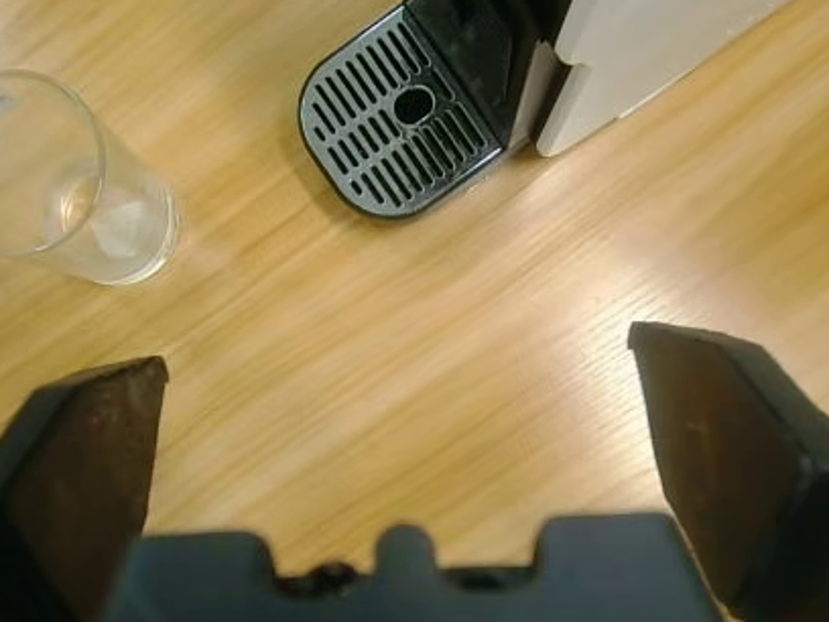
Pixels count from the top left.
Input: Width of the grate at x=393, y=129 please. In cm, please.
Output: Around 7.4 centimeters, I'd say.
Input: what is distance of the grate at x=393, y=129 to the camera
In cm, please.
Output: 28.3 centimeters from the camera.
